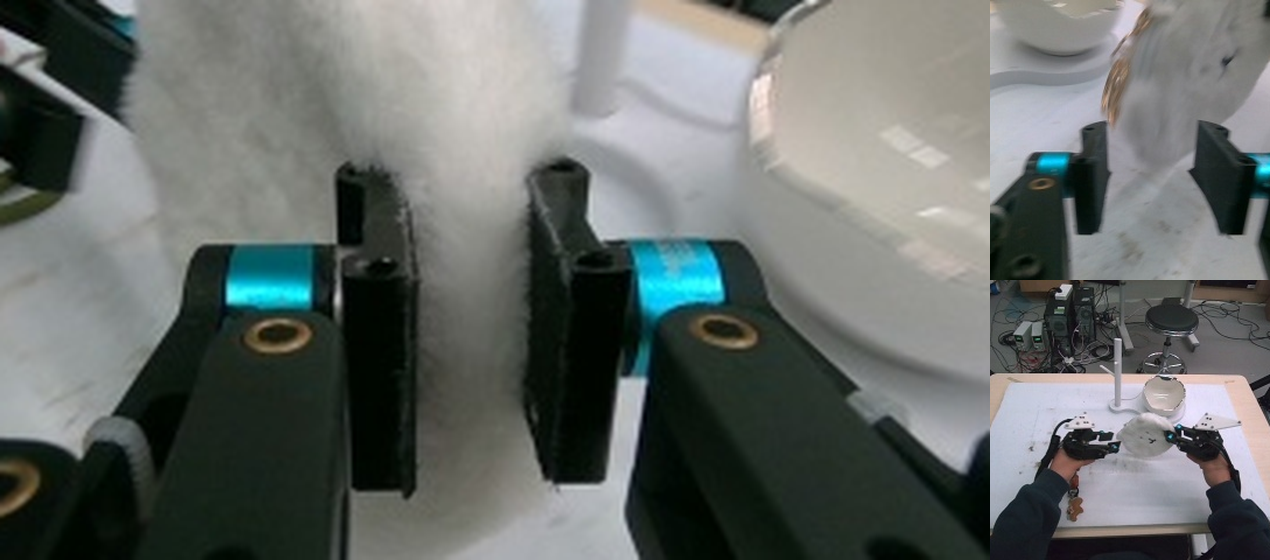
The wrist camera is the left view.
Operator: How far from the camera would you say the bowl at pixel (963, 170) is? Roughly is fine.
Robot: 11 inches
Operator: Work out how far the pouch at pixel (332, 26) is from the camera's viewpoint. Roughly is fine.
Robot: 5 inches
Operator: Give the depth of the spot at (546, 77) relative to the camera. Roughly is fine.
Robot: 5 inches
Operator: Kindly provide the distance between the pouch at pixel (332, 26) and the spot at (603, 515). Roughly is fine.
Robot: 6 inches
